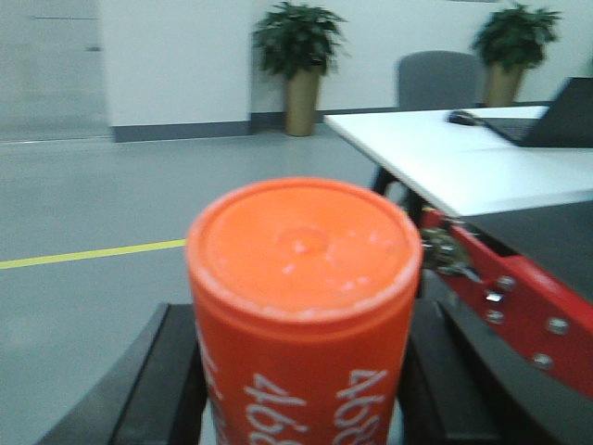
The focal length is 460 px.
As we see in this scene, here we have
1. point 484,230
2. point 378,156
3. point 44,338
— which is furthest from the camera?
point 44,338

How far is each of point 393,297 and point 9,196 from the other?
9.582 feet

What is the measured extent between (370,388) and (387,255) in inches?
0.92

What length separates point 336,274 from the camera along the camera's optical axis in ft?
0.250

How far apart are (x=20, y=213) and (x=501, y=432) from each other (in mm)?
2696

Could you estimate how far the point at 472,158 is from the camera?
1.010 m

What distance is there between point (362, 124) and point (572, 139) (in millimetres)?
481

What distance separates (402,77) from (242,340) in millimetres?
2023

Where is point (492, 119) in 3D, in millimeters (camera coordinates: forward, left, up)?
(1132, -479, 217)

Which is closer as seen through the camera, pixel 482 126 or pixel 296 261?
pixel 296 261

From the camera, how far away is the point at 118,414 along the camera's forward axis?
0.245ft

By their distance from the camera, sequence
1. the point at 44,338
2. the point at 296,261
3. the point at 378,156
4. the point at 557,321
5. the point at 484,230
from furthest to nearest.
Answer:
the point at 44,338 > the point at 378,156 > the point at 484,230 > the point at 557,321 > the point at 296,261

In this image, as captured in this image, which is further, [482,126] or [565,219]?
[482,126]

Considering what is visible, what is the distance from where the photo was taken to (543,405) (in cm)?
7.3

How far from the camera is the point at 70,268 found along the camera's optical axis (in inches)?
76.39

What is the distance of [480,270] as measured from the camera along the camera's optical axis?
639mm

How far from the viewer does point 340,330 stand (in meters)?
0.071

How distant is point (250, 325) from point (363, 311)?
1.8cm

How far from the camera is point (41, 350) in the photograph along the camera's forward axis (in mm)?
1511

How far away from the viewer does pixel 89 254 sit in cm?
204.2

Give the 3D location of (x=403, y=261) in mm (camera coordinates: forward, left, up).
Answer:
(79, -18, -9)

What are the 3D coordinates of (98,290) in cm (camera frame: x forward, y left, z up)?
(181.4, 77.9, -32.7)

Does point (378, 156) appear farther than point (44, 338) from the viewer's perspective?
No
